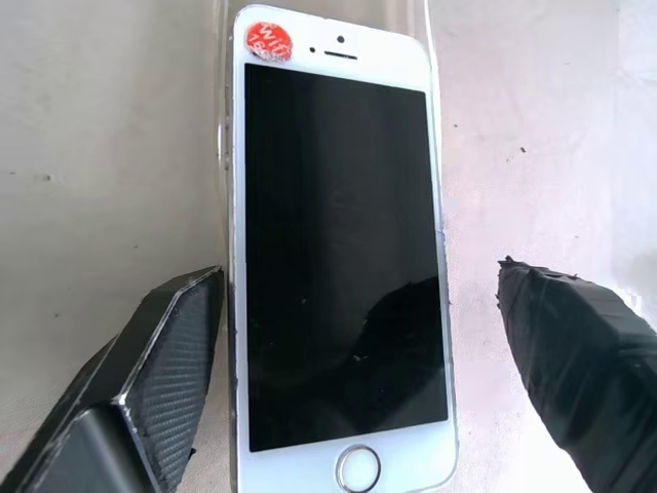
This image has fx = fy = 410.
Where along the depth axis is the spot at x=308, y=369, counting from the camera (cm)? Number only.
8.9

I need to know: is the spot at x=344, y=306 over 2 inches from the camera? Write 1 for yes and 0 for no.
1

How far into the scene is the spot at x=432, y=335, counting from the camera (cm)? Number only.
10.7

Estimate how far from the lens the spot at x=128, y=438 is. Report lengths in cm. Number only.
5.8

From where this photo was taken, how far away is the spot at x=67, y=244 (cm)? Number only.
9.1

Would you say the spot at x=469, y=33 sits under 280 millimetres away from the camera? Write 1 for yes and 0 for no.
1

